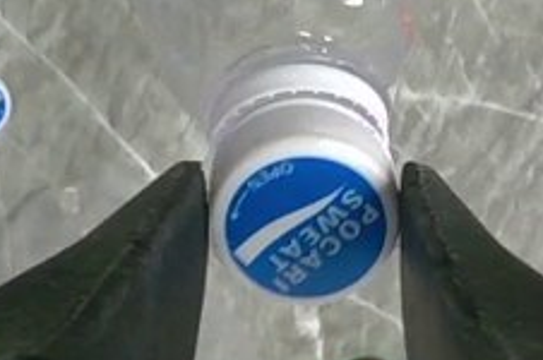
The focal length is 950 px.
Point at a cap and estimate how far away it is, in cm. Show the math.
Location: (301, 164)
Edges: (303, 61), (303, 298)
Size in the image = 298 - 61 = 237 px
True size ≈ 3.8 cm
Depth = focal length · true size / size in the image = 950 · 3.8 / 237 = 15.2 cm
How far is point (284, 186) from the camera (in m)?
0.140
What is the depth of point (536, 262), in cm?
61.6
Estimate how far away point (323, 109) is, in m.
0.147
